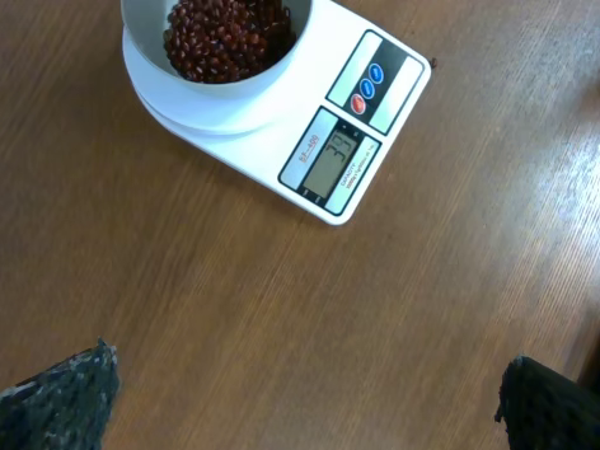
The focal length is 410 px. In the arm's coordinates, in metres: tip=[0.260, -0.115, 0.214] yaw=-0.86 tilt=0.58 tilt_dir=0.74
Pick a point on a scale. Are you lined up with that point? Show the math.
Scale: at (328, 115)
Going straight down, the gripper lands at: (318, 310)
Offset right in the image ~ 0.006 m
Offset up in the image ~ 0.149 m
Image right, in the arm's axes = (cos(yaw), sin(yaw)) = (cos(-0.86), sin(-0.86)) = (0.652, -0.758)
Image up, in the arm's axes = (-sin(yaw), cos(yaw)) = (0.758, 0.652)
Move = offset right * image right + offset up * image up = 0.006 * (0.652, -0.758) + 0.149 * (0.758, 0.652) = (0.117, 0.093) m
Target = tip + move = (0.260, -0.115) + (0.117, 0.093) = (0.377, -0.022) m
Length of the move = sqrt(0.117**2 + 0.093**2) = 0.149 m
Lined up (within 0.02 m)? 0.149 >= 0.02, so no
